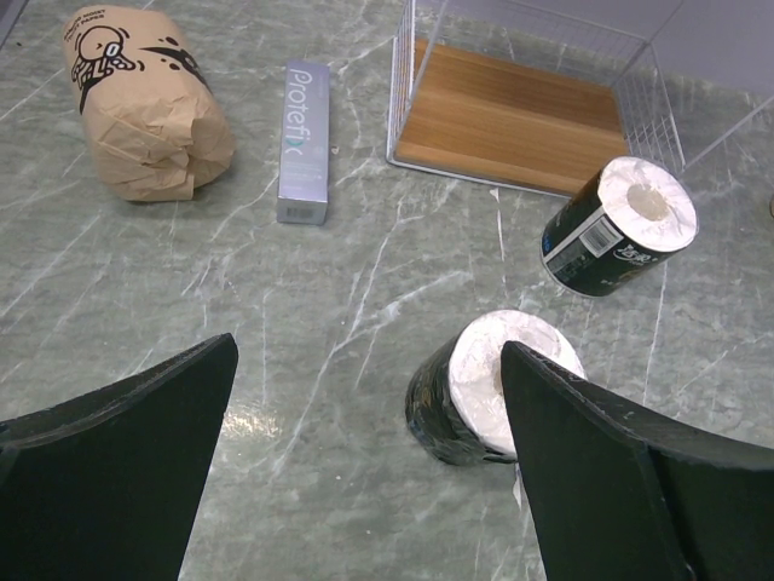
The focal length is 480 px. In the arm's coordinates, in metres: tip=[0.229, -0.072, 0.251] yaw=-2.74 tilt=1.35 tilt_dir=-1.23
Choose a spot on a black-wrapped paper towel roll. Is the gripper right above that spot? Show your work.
Black-wrapped paper towel roll: pixel (630, 218)
Spot straight below the gripper: (295, 453)
Error right in the image ≈ 0.254 m
Error up in the image ≈ 0.189 m
Image right, in the arm's axes = (cos(yaw), sin(yaw)) = (cos(-2.74), sin(-2.74)) = (-0.920, -0.391)
Image up, in the arm's axes = (-sin(yaw), cos(yaw)) = (0.391, -0.920)
Move = error right * image right + error up * image up = 0.254 * (-0.920, -0.391) + 0.189 * (0.391, -0.920) = (-0.160, -0.273) m
Target = tip + move = (0.229, -0.072) + (-0.160, -0.273) = (0.069, -0.345) m
Distance to move = sqrt((-0.160)^2 + (-0.273)^2) = 0.316 m
Lined up (within 0.02 m)? 0.316 >= 0.02, so no
